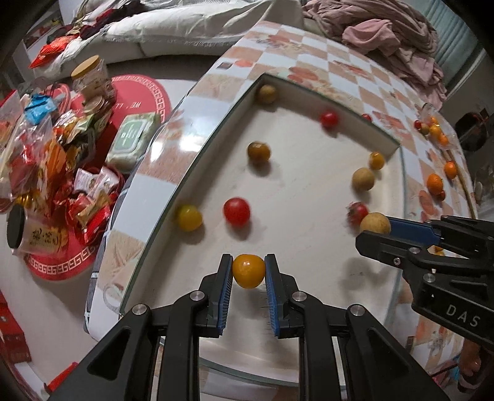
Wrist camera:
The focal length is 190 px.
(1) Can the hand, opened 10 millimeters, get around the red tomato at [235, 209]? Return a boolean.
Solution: False
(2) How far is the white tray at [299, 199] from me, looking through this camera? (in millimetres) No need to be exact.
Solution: Roughly 174 millimeters
